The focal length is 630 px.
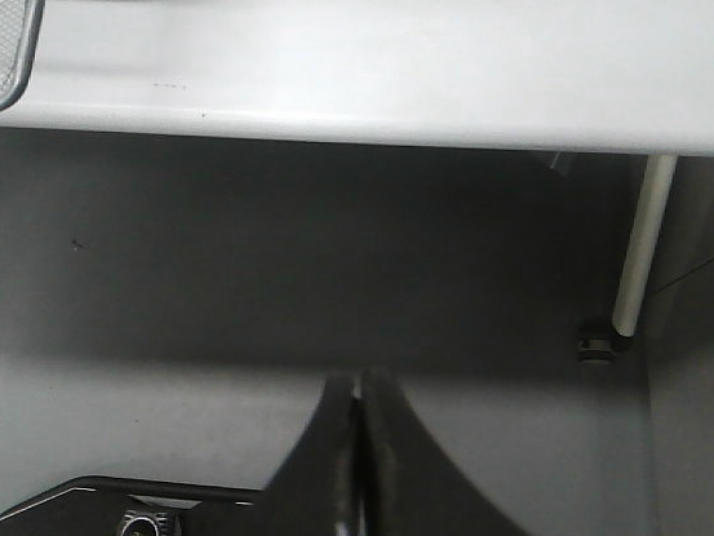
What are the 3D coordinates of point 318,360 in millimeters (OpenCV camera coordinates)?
(-68, 163, 1122)

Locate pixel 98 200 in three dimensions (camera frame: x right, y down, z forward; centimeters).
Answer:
(-48.4, -12.6, 119.3)

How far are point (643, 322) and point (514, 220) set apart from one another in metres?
0.29

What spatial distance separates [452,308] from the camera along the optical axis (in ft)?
3.76

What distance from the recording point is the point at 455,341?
1130 mm

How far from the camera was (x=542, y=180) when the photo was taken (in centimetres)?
121.3

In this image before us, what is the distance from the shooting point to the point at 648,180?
870 millimetres

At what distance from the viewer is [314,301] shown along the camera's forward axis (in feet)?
3.77

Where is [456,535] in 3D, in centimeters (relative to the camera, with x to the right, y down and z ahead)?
(1.0, 2.7, 6.6)

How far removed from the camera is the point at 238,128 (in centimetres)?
40.4

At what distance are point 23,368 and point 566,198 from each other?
1.02m

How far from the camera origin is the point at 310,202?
1.20 metres

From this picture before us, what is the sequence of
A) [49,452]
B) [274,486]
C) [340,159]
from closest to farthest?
[274,486]
[49,452]
[340,159]

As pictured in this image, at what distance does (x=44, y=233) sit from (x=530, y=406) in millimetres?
925

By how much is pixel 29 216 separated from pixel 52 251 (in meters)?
0.08

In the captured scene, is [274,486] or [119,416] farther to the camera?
[119,416]

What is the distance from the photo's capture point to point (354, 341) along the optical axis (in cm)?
113.1

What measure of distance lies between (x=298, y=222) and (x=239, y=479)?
45.9 centimetres

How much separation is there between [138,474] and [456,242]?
26.68 inches

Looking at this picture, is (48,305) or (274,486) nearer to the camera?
(274,486)

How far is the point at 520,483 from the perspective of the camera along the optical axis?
3.489 feet

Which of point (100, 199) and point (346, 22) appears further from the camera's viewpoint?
point (100, 199)

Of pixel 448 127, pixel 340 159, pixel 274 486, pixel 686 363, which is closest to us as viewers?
pixel 274 486
